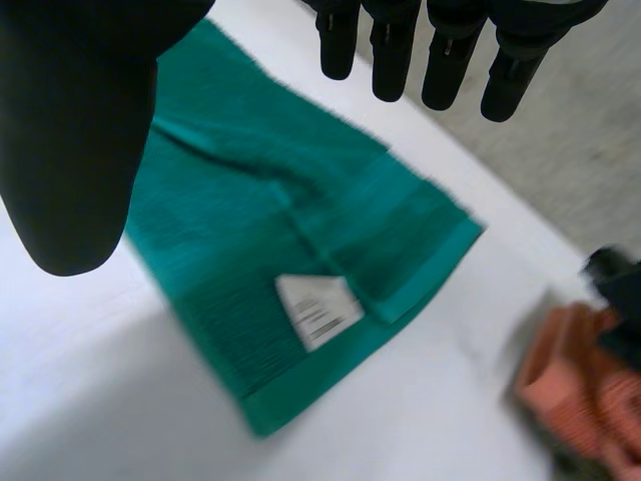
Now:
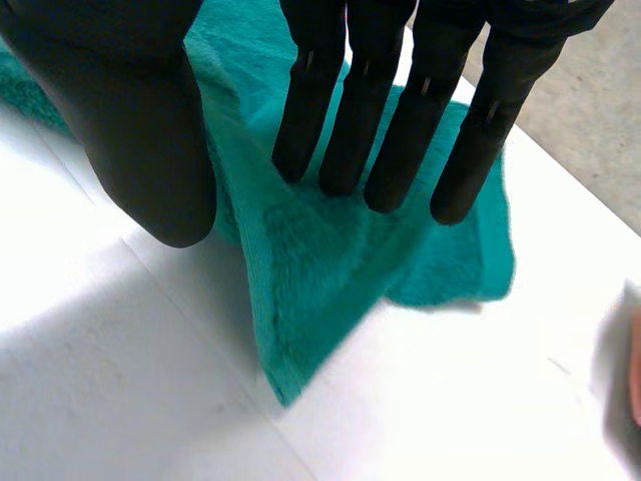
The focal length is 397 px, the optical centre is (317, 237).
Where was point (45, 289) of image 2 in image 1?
[65, 291]
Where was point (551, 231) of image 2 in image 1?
[482, 245]
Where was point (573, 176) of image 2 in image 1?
[516, 196]
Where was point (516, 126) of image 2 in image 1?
[465, 152]
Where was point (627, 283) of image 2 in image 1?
[550, 287]
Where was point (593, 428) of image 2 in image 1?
[491, 399]
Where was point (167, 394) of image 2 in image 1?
[150, 362]
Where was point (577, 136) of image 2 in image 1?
[517, 161]
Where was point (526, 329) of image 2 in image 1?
[444, 324]
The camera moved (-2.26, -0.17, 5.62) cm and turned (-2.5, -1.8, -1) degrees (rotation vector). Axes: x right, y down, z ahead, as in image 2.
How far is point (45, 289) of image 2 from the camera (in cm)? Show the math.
Match in image 1: (65, 291)
Lens distortion: small
With the camera's turn undone = (65, 291) rotated by (2.5, 1.8, 1) degrees = (83, 268)
Disparity in x = 83 - 45 = 38 px
Pixels from centre = 83 - 317 = -234 px
Depth = (focal length × move right - pixels from centre × move ahead) / disparity = (397 × (-2.26) - (-234) × 5.62) / 38 = (-897.22 - (-1315.08)) / 38 = 417.86 / 38 = 11.0 cm
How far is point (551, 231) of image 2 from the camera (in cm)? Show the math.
Match in image 1: (482, 245)
Lens distortion: small
With the camera's turn undone = (482, 245) rotated by (2.5, 1.8, 1) degrees = (497, 231)
Disparity in x = 497 - 551 = -54 px
Pixels from centre = 497 - 317 = 180 px
Depth = (focal length × move right - pixels from centre × move ahead) / disparity = (397 × (-2.26) - 180 × 5.62) / (-54) = (-897.22 - 1011.6) / (-54) = -1908.82 / (-54) = 35.3 cm
